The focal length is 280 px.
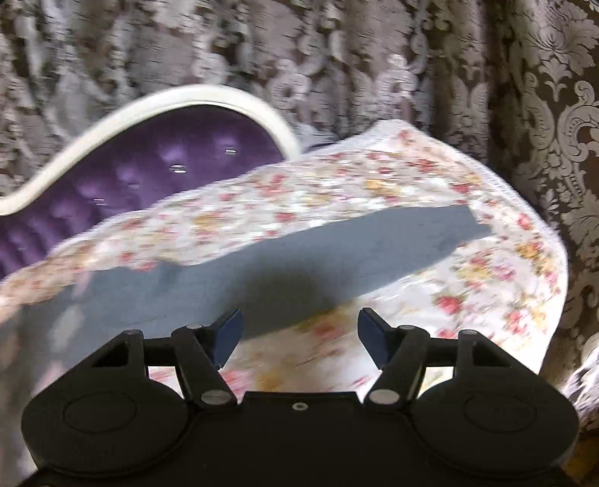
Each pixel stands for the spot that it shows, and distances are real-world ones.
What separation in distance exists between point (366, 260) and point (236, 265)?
134mm

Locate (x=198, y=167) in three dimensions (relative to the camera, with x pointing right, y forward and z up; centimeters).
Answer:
(-18.1, 47.7, 13.6)

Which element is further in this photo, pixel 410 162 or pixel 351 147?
pixel 351 147

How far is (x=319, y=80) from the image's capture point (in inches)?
18.78

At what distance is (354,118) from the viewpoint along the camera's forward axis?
21.19 inches

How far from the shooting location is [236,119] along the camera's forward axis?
0.471 metres

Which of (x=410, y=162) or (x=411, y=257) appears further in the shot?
(x=410, y=162)

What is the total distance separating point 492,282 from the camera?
22.0cm

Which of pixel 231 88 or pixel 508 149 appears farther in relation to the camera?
pixel 231 88

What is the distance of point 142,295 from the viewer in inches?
11.13

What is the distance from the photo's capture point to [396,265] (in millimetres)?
261

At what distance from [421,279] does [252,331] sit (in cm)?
15.8

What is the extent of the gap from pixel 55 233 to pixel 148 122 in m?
0.319

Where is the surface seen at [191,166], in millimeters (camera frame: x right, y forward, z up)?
(-192, 473, 137)

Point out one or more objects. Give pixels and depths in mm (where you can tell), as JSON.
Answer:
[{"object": "patterned grey-brown curtain", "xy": [528, 93]}, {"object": "floral cover", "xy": [508, 272], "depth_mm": 224}]

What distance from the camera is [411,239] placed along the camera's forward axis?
11.07 inches

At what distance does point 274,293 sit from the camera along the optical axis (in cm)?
26.2

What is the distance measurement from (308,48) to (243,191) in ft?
0.937
